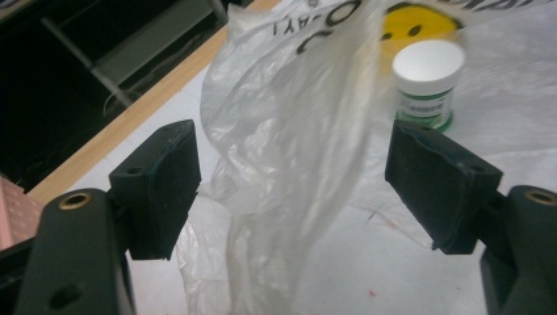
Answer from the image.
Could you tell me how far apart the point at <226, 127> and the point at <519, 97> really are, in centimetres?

23.1cm

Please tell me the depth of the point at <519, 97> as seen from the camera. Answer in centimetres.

20.0cm

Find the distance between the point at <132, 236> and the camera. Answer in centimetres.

7.7cm

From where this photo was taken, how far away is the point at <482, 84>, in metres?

0.217m

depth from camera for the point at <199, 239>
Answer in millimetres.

222mm

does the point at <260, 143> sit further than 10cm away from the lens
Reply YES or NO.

YES

